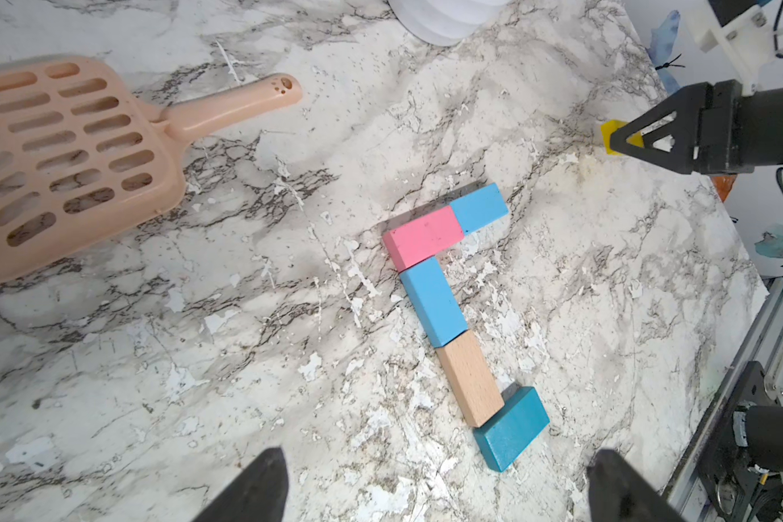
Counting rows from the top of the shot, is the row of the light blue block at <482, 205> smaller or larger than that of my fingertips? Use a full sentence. The row number is smaller for the light blue block at <482, 205>.
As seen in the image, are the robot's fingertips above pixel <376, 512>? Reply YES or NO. YES.
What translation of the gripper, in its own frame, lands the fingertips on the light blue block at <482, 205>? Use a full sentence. In the end effector's own frame, reaching the light blue block at <482, 205> takes a move of 40 millimetres right, 31 millimetres down and 245 millimetres forward.
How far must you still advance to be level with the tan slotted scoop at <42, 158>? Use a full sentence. The gripper's remaining advance to be level with the tan slotted scoop at <42, 158> is 123 millimetres.
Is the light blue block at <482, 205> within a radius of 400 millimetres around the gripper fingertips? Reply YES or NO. YES
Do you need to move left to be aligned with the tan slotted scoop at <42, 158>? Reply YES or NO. YES
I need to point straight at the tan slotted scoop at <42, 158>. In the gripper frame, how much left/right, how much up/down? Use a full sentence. The sideways and vertical offset from the gripper's axis to the tan slotted scoop at <42, 158> is 192 millimetres left and 40 millimetres up.
